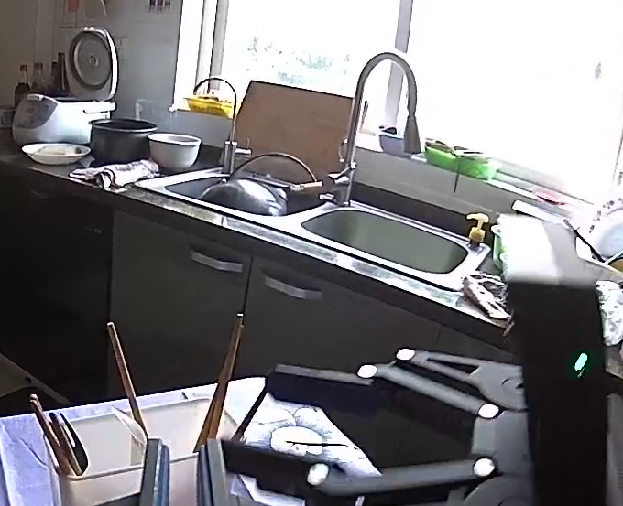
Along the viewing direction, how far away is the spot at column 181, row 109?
1.84 m
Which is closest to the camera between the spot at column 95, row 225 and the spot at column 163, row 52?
the spot at column 95, row 225
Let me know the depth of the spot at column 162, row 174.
1.50 m
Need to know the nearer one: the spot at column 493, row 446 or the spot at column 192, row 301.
the spot at column 493, row 446
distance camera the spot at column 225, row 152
1.64 m
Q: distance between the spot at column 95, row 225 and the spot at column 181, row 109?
0.66 m
